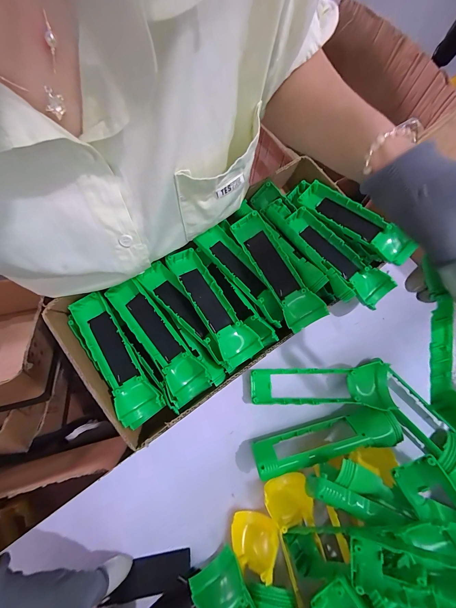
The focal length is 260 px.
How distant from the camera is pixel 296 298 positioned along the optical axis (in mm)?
334

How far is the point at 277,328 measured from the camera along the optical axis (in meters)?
0.333

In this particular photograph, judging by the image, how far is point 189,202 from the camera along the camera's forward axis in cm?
23.9

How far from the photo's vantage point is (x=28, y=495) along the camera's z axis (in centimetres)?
41.3

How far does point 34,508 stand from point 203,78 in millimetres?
600

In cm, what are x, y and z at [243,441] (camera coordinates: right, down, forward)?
(1.9, 16.8, 31.7)

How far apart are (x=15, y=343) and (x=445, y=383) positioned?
2.120 feet

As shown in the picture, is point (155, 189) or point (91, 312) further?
point (91, 312)

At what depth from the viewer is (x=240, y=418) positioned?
327mm

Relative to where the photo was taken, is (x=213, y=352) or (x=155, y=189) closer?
(x=155, y=189)

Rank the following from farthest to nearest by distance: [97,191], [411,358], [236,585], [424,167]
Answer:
1. [411,358]
2. [236,585]
3. [97,191]
4. [424,167]

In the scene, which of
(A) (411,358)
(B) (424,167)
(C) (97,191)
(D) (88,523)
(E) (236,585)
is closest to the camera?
(B) (424,167)

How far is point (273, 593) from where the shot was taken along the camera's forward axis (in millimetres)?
247

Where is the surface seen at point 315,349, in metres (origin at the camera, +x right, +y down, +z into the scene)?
(0.118, 0.062, 0.354)

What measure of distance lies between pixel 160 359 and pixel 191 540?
7.84 inches

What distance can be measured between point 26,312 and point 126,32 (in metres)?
0.557

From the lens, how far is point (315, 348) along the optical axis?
35.5cm

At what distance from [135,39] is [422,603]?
1.344 feet

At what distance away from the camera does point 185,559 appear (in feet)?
0.904

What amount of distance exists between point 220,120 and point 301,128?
14.0 cm

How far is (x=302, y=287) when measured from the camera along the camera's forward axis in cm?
32.9

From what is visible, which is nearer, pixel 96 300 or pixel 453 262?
pixel 453 262

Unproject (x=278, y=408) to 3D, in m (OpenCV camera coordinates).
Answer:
(0.065, 0.134, 0.333)
